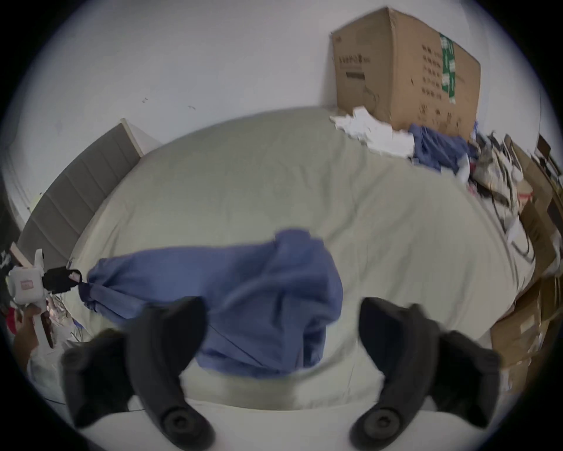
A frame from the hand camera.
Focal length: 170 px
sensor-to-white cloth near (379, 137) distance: 39 cm.
